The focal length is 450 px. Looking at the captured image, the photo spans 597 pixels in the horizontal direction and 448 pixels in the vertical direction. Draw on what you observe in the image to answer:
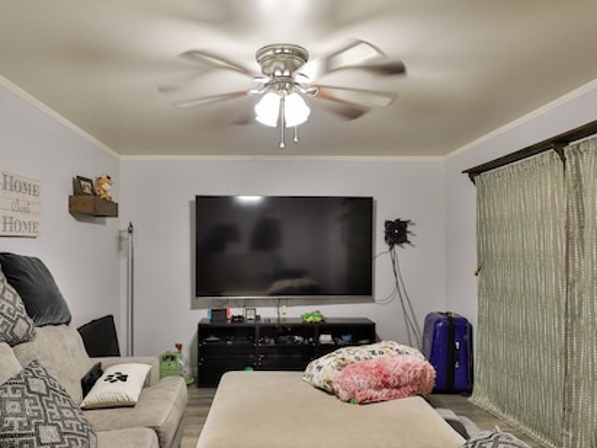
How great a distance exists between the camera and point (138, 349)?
4720mm

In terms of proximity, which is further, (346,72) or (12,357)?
(346,72)

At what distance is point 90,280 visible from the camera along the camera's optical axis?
12.6 ft

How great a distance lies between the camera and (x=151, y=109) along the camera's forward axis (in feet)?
10.5

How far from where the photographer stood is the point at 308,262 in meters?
4.77

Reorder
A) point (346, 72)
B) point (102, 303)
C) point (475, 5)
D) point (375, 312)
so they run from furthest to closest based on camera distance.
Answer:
point (375, 312), point (102, 303), point (346, 72), point (475, 5)

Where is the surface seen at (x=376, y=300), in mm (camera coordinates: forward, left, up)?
(4987, -855, -852)

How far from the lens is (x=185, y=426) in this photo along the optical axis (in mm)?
3350

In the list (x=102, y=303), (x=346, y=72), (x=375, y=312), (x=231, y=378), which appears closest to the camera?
(x=346, y=72)

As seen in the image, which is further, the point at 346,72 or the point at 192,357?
the point at 192,357

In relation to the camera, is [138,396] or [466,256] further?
[466,256]

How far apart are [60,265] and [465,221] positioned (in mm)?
3742

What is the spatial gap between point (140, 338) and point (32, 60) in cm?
321

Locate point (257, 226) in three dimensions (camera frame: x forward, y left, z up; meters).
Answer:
(4.70, 0.44, -0.03)

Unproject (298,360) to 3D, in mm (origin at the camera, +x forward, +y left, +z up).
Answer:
(4534, 10, -1396)

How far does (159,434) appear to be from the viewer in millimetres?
2248

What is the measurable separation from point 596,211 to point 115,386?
3015mm

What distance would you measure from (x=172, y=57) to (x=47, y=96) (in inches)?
46.2

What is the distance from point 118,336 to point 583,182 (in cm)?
426

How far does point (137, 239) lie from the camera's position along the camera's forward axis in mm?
4777

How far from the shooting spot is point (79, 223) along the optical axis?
3665mm

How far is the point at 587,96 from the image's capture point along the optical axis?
296 cm

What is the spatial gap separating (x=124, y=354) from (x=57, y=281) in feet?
5.43
